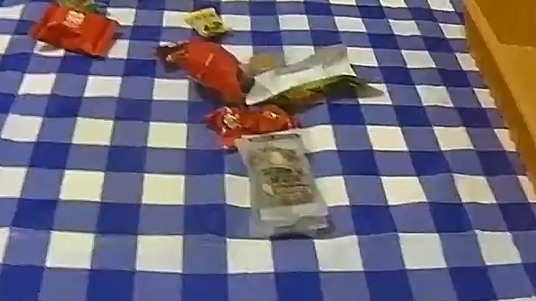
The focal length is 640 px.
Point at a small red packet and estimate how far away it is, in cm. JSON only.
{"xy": [233, 124], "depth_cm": 45.5}
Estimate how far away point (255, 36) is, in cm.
57.3
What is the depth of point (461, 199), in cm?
43.7
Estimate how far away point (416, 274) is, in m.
0.384
